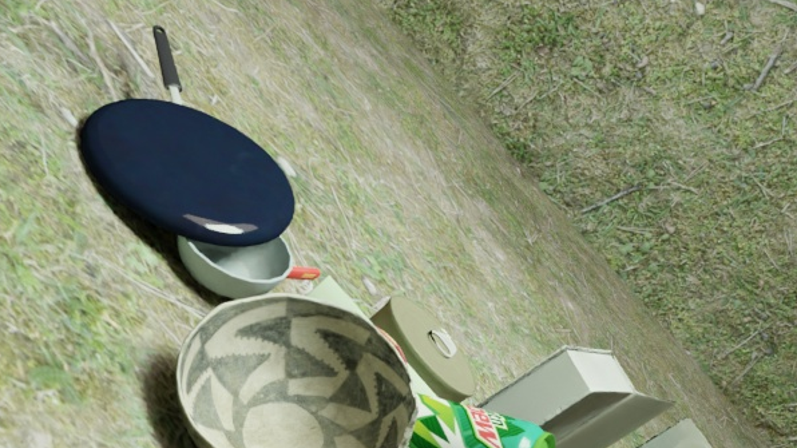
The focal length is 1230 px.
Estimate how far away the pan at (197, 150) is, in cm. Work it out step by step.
Edges: (153, 36), (294, 202)
Physical size ≈ 20.3 cm
Apparent size = √((294 − 153)² + (202 − 36)²) = 218 px
Distance from the camera = focal length × physical size / apparent size = 1230 × 20.3 / 218 = 114.5 cm
